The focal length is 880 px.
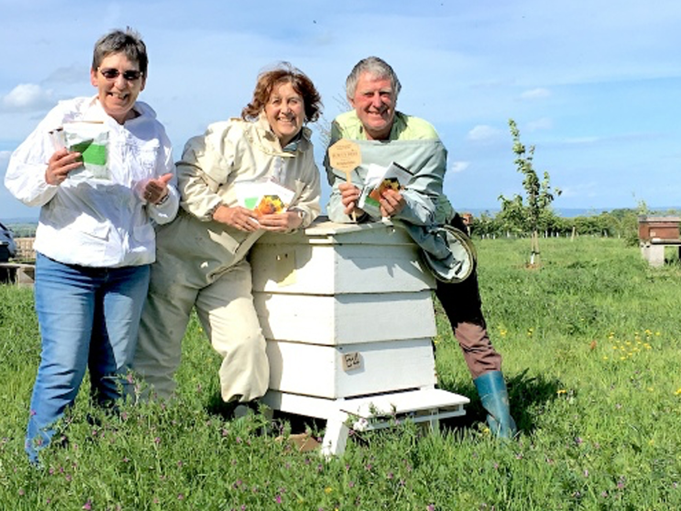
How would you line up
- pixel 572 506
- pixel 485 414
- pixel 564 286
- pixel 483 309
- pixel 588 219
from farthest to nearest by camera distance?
pixel 588 219, pixel 564 286, pixel 483 309, pixel 485 414, pixel 572 506

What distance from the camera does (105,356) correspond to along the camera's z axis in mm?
4348

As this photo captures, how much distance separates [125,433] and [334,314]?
118cm

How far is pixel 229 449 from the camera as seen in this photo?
4004 millimetres

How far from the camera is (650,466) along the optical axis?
4.21 metres

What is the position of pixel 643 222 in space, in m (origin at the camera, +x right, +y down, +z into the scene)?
(6.91, -0.74, 20.11)

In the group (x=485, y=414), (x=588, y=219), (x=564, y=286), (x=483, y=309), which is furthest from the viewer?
(x=588, y=219)

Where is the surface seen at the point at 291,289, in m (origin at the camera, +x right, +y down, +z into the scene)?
(-0.26, 0.18, 4.64)

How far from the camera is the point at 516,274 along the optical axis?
15469 millimetres

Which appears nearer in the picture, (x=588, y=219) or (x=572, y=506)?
(x=572, y=506)

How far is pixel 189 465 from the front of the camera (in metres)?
3.74

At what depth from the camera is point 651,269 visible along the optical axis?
55.8 feet

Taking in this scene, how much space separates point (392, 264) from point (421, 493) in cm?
144

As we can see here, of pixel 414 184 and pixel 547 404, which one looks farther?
pixel 547 404

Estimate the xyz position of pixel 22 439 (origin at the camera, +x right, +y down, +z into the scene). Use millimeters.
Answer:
(-1672, 967, 4641)

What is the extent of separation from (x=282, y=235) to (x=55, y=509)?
180cm

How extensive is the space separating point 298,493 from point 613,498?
1.27 meters

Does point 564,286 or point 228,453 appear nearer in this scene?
point 228,453

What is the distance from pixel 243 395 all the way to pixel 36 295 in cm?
116

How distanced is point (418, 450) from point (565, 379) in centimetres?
270

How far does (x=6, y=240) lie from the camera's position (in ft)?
68.7

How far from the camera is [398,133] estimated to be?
4.81 meters

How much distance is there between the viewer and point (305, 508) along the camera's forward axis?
3.44 meters
